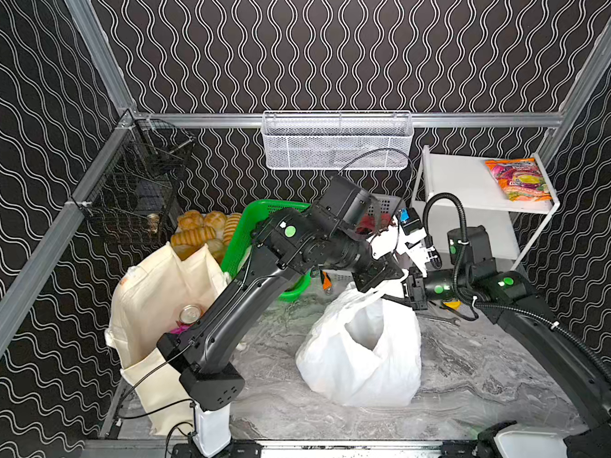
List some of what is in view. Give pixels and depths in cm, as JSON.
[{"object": "orange candy bag", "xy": [521, 179], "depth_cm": 81.2}]
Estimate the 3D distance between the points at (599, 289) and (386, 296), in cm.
54.9
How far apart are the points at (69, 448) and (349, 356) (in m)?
0.636
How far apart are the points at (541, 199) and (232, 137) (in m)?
0.841
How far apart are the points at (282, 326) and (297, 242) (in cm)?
59.0
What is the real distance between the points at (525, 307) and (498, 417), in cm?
45.3
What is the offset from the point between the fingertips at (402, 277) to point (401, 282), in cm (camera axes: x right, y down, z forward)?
0.2, 1.0, 1.8
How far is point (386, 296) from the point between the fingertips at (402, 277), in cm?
7.1
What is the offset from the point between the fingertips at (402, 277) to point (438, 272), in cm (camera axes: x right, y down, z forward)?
7.1, -0.8, 1.6
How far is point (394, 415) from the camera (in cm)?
82.5
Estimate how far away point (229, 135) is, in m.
1.019
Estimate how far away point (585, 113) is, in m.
0.887
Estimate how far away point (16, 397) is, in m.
0.600
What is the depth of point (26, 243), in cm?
61.8
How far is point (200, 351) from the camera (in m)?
0.435
